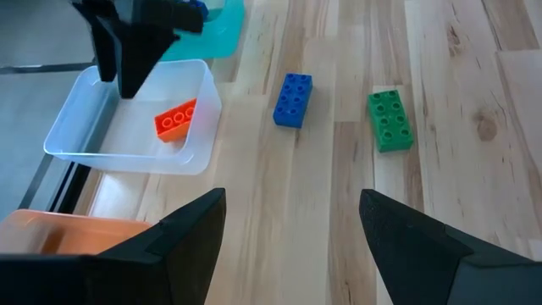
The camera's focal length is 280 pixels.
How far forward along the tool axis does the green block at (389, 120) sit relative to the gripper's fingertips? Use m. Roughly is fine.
0.18 m
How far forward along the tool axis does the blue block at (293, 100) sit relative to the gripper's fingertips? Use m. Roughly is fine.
0.22 m
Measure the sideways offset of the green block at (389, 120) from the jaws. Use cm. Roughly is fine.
Right 11 cm
